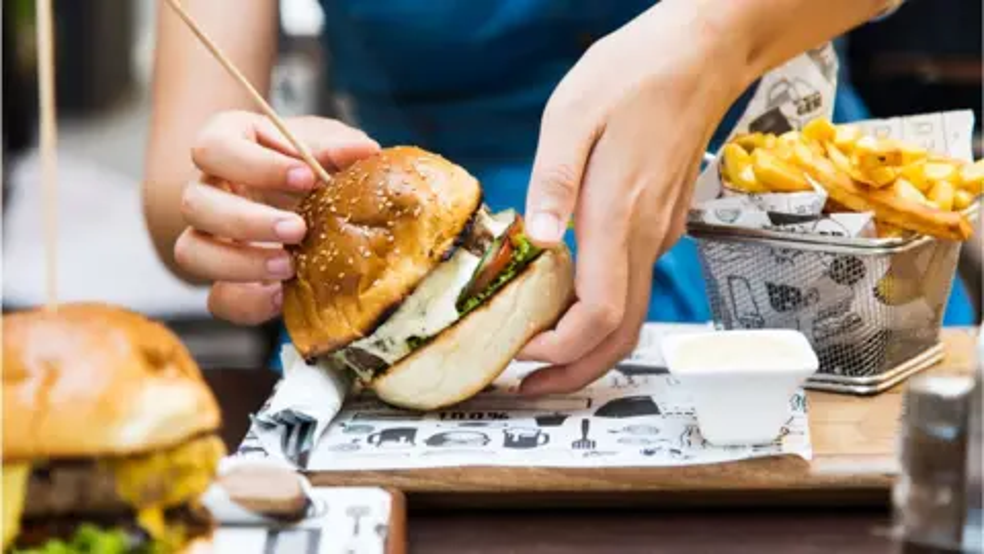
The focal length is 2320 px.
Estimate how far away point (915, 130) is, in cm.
120.1
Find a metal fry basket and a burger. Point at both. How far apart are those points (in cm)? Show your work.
Metal fry basket: pixel (835, 298), depth: about 110.8 cm
Burger: pixel (419, 280), depth: about 102.4 cm
Offset across the image: about 19.7 cm
Depth offset = 110.8 - 102.4 = 8.4 cm
Distance = sqrt(offset across the image^2 + depth offset^2) = sqrt(19.7^2 + 8.4^2) = 21.4 cm
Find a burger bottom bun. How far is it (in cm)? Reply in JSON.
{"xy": [482, 339], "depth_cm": 103.1}
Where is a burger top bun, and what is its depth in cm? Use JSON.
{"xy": [372, 243], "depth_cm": 103.5}
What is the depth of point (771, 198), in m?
1.11
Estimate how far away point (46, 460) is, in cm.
79.8
